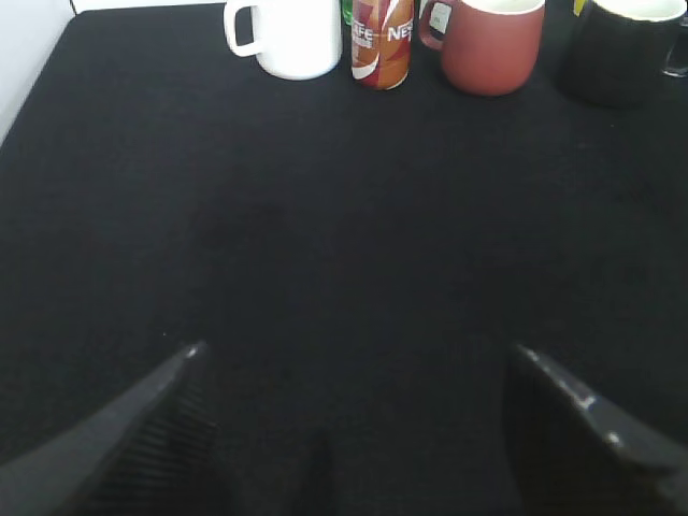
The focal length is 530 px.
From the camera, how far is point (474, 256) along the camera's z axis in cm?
36.4

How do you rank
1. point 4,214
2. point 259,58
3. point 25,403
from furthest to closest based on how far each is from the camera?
point 259,58 → point 4,214 → point 25,403

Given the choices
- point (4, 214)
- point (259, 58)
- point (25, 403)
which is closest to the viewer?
point (25, 403)

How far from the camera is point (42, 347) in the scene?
32.2 cm

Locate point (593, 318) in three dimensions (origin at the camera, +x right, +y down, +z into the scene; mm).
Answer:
(155, 49, 330)

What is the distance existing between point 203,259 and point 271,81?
0.739 feet

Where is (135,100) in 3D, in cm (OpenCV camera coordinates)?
(-19.3, -13.0, 49.4)

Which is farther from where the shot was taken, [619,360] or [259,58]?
[259,58]

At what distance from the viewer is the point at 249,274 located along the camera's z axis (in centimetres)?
35.6

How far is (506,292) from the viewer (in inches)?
13.53

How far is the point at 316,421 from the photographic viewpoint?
0.948 ft

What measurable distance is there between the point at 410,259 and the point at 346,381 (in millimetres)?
100

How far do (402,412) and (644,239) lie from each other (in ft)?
0.71

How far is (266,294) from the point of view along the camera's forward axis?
0.34 metres

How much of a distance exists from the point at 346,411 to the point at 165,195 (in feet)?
0.73

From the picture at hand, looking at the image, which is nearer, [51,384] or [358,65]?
[51,384]

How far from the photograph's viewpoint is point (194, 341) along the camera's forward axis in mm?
322

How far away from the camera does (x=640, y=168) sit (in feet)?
1.39

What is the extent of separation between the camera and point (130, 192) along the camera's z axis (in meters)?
0.41

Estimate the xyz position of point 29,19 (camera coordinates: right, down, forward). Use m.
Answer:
(-0.316, -0.222, 0.536)

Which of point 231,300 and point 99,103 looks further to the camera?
point 99,103

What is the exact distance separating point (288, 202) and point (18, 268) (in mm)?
189

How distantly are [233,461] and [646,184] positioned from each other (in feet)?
1.17
